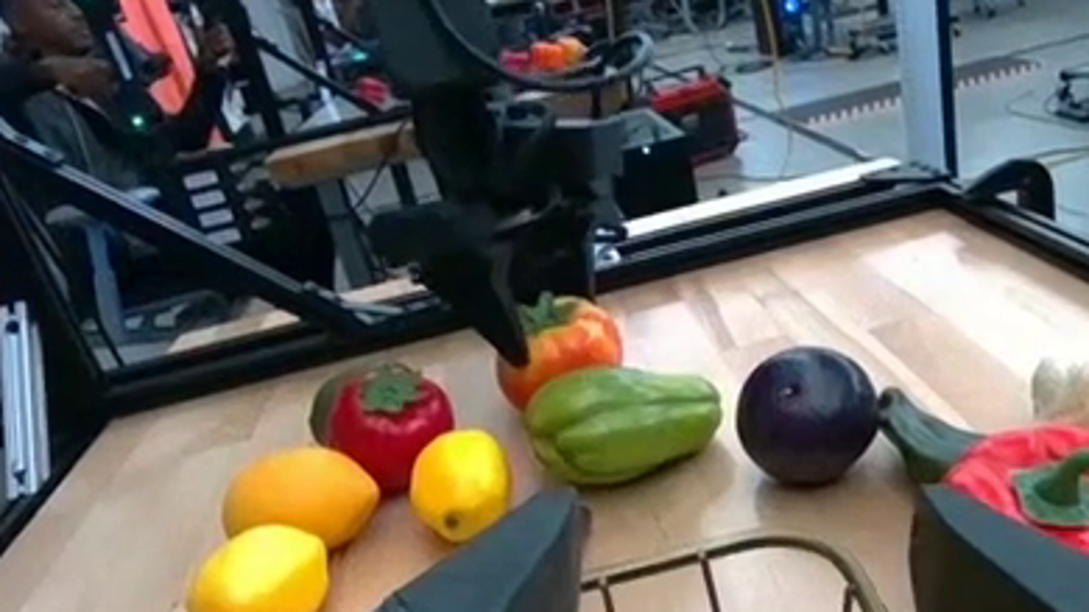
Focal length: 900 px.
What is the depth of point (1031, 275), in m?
0.62
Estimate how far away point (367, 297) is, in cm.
84.3
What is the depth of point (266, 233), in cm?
219.8
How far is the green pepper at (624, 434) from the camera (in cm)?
48.2
